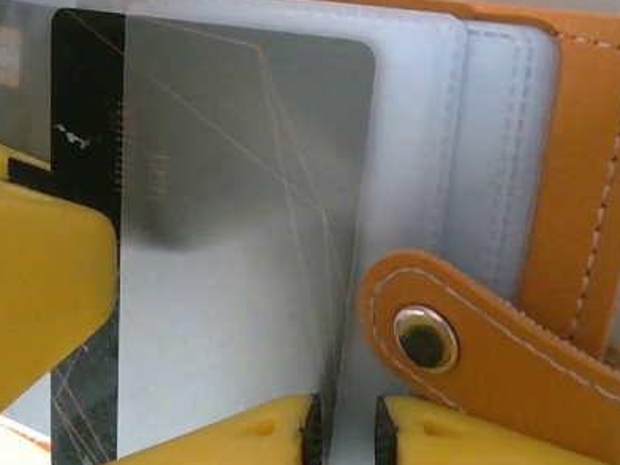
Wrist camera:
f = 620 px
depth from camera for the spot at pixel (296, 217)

Close to 8.7 cm.

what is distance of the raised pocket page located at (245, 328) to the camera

The raised pocket page located at (245, 328) sits about 9.5 cm away.

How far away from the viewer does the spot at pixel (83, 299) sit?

About 8.6 cm from the camera.

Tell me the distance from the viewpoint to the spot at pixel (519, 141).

About 7.3 cm.

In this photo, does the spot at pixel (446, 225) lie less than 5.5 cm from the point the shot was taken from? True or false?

False.

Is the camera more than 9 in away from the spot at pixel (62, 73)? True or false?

False.

